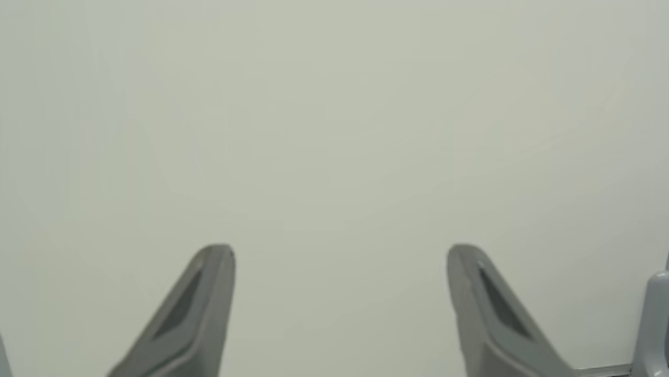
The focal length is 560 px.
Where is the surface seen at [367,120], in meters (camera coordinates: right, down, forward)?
(0.042, -0.086, 0.712)

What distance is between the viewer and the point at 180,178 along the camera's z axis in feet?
2.323

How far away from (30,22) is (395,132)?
43.9 centimetres

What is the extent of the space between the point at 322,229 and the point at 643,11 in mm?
501

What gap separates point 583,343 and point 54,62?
0.832 meters

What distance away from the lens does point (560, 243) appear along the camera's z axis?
79.5cm

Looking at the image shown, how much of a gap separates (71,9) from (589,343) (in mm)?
849

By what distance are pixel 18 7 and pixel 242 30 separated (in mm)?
243

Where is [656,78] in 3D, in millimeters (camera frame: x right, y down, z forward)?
(433, -148, 740)

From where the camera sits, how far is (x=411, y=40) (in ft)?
2.264

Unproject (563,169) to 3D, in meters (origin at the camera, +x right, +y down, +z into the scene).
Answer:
(0.315, -0.027, 0.762)

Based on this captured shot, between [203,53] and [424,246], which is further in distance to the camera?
[424,246]

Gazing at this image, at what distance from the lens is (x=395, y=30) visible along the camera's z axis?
685 mm

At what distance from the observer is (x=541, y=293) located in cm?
81.6

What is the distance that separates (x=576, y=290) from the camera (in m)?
0.822

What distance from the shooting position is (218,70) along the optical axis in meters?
0.677

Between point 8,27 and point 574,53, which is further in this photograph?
point 574,53

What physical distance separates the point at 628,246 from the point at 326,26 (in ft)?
1.779

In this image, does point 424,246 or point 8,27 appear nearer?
point 8,27

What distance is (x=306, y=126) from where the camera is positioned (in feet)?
2.316

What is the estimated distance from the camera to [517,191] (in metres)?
0.765
